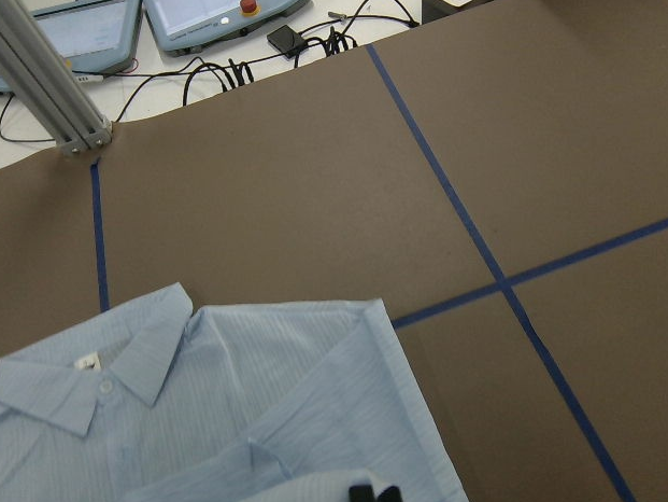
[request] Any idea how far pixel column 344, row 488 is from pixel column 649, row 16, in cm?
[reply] 73.5 cm
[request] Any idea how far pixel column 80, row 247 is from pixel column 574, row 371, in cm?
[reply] 53.8 cm
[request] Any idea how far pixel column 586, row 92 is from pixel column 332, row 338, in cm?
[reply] 42.5 cm
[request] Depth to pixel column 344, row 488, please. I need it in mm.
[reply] 169 mm
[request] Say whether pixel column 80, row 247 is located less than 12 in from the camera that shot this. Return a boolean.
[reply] false
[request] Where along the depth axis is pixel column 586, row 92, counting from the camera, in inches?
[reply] 23.3 in
